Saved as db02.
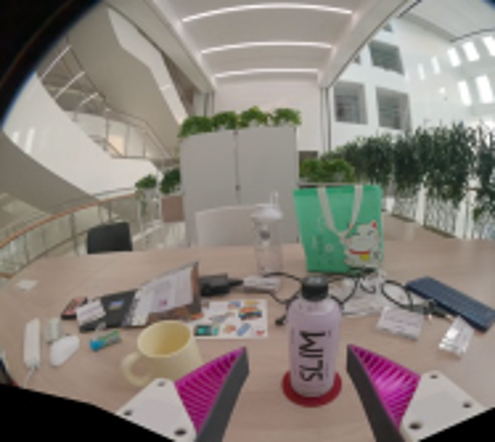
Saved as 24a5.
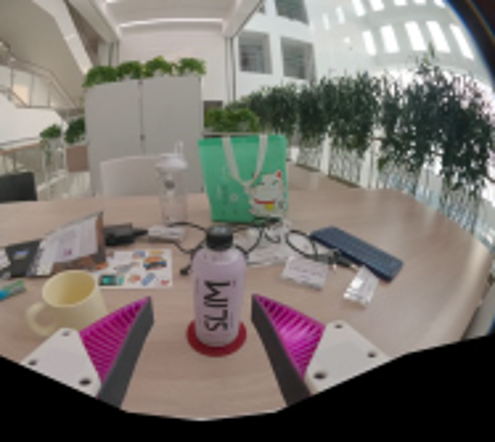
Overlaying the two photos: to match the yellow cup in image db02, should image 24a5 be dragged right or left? Right
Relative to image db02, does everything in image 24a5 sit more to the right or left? Left
